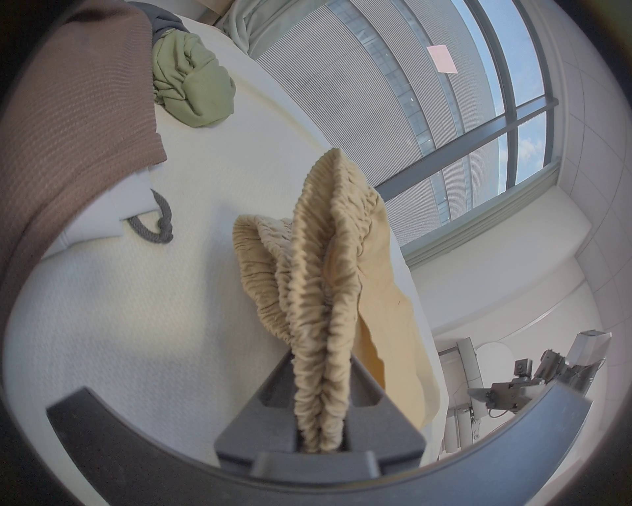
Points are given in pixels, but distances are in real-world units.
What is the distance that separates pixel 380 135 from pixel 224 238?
134.7cm

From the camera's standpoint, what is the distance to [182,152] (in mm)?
85

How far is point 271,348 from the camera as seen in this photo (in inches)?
3.36

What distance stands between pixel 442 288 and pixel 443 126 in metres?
1.61

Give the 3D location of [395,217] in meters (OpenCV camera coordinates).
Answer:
(0.749, -0.338, 1.510)

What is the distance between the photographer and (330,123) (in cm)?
94.9

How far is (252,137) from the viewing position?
166mm

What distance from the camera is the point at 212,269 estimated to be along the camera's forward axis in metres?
0.08

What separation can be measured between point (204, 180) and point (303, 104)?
3.750 feet

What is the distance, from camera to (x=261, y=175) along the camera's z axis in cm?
14.8

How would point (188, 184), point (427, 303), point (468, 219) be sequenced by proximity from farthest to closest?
point (427, 303)
point (468, 219)
point (188, 184)

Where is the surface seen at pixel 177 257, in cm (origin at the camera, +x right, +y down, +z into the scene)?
(-6.4, 0.2, 6.6)

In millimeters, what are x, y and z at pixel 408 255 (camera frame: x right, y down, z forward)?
(1002, 16, 1701)

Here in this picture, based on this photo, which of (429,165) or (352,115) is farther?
(429,165)

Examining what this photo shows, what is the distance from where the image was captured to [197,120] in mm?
96

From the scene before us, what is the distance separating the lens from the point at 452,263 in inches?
65.18

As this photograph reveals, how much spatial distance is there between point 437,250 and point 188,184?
7.073ft

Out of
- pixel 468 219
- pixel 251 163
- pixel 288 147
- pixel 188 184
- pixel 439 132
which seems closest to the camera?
pixel 188 184

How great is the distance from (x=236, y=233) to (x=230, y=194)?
40 millimetres

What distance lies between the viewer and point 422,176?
1.13 meters

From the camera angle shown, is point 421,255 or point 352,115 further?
point 421,255

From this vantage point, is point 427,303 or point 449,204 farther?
point 427,303
